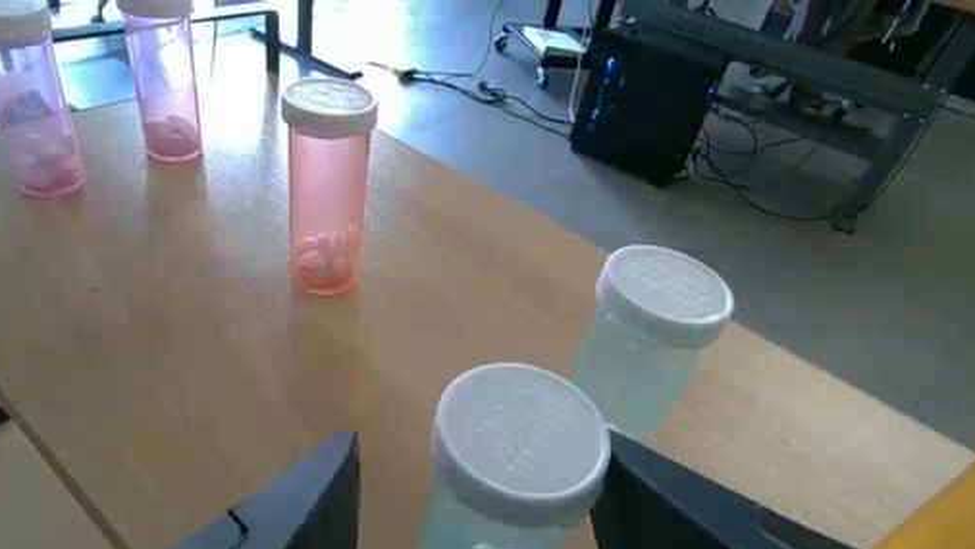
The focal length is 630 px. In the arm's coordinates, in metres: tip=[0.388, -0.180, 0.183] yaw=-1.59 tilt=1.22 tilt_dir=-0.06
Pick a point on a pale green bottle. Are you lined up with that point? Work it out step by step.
Pale green bottle: pixel (503, 505)
Where the gripper would land if lowered straight down: (482, 453)
Gap right in the image ≈ -0.002 m
Gap up in the image ≈ -0.022 m
Image right, in the arm's axes = (cos(yaw), sin(yaw)) = (cos(-1.59), sin(-1.59)) = (-0.019, -1.000)
Image up, in the arm's axes = (-sin(yaw), cos(yaw)) = (1.000, -0.019)
Move = gap right · image right + gap up · image up = -0.002 · (-0.019, -1.000) + (-0.022) · (1.000, -0.019) = (-0.022, 0.002) m
Goal = tip + move = (0.388, -0.180) + (-0.022, 0.002) = (0.366, -0.178) m
Distance to move = √((-0.022)² + 0.002²) = 0.022 m
Lined up (within 0.02 m)? 0.022 ≥ 0.02, so no
